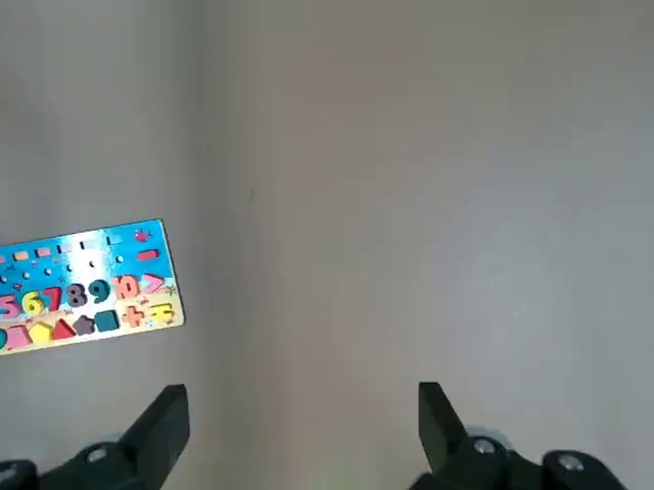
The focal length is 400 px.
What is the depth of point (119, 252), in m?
0.633
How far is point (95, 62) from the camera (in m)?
0.599
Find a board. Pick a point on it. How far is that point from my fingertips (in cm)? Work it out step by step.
Where the fingertips would meet: pixel (306, 385), depth ≈ 15.6 cm
Board: pixel (103, 283), depth ≈ 63.9 cm
Forward = object depth − fingertip depth = 63.9 − 15.6 = 48.3 cm
Right of the fingertips ≈ -35.6 cm
Down from the fingertips ≈ 0.5 cm
Total distance = √(forward² + right² + down²) = √(48.3² + (-35.6)² + 0.5²) = 60.0 cm
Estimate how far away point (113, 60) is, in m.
0.599
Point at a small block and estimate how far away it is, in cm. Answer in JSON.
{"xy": [105, 319], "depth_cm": 64.7}
